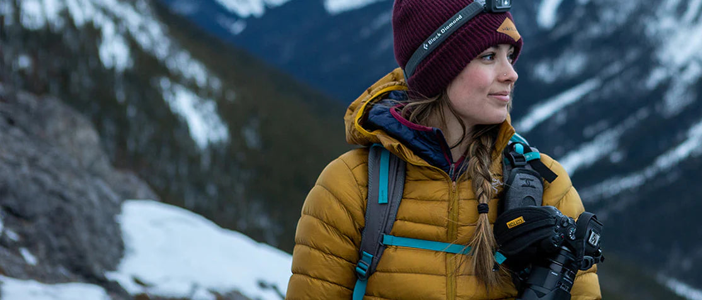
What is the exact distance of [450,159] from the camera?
10.8 feet

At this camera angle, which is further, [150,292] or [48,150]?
[48,150]

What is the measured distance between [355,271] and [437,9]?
1.52m

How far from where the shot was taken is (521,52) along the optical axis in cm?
356

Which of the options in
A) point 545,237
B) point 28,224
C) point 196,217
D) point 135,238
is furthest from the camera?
point 196,217

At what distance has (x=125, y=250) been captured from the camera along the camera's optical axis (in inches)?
442

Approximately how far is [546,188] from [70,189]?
1046 cm

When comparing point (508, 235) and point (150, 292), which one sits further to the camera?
point (150, 292)

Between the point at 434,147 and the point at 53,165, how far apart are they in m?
11.0

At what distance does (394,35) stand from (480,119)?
0.81m

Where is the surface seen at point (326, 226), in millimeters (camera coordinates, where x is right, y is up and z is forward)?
(-132, -416, 3248)

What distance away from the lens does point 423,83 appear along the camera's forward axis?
3.40 m

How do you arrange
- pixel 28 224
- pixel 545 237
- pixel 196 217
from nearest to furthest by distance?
pixel 545 237, pixel 28 224, pixel 196 217

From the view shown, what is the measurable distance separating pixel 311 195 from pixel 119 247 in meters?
8.90

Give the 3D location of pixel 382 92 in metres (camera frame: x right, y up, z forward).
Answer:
(0.19, 0.35, 3.61)

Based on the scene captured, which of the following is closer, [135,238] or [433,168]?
[433,168]

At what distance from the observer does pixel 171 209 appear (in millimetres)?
14891

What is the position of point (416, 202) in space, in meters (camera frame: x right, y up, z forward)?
(0.35, -0.28, 3.18)

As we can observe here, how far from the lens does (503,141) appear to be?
3.30 meters

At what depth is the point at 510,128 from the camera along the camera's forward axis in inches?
128

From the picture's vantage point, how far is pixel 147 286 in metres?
9.95

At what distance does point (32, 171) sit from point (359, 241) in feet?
31.0

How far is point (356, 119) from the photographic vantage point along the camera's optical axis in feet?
10.9
